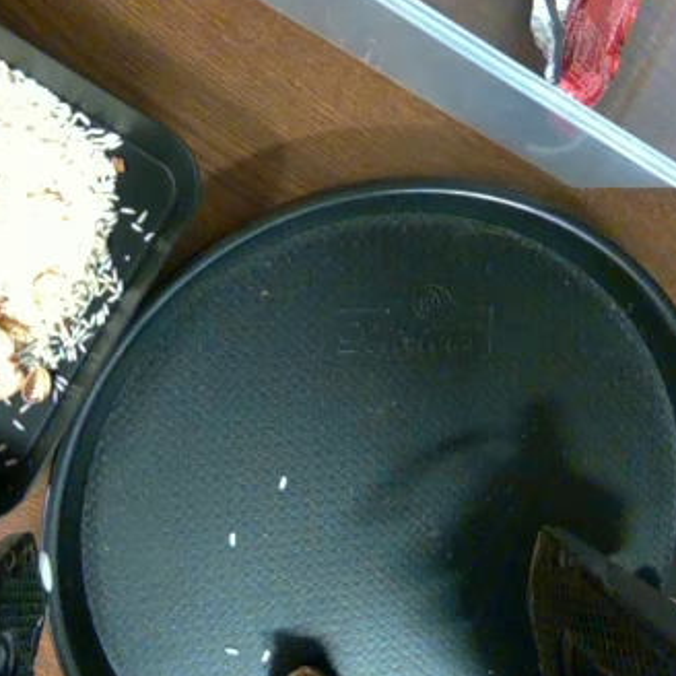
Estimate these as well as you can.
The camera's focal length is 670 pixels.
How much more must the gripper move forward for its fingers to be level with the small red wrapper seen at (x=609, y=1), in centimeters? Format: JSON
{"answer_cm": 27.8}
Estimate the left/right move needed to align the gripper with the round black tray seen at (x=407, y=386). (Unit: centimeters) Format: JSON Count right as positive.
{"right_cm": 5.9}
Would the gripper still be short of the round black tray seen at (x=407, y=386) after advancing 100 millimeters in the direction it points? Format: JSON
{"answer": true}
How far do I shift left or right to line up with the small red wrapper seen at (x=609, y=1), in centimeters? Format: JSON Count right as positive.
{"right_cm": 14.9}
